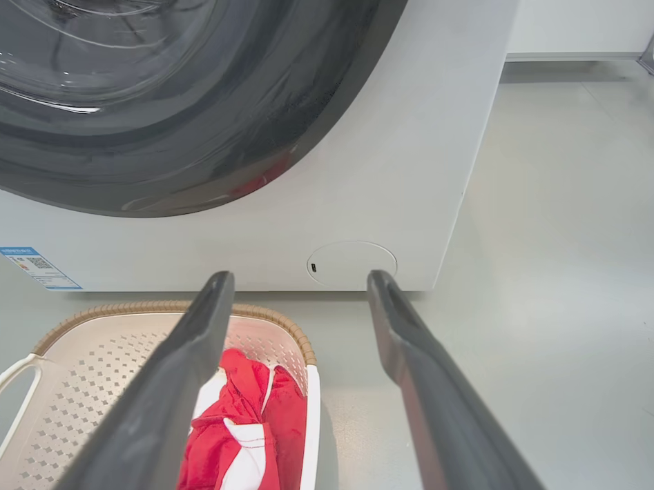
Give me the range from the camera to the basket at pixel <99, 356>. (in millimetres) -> 354
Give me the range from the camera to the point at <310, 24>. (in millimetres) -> 218
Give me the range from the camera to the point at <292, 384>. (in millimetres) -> 323
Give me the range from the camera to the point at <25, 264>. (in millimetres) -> 444
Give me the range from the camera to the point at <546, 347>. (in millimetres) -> 415
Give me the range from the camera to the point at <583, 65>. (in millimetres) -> 928
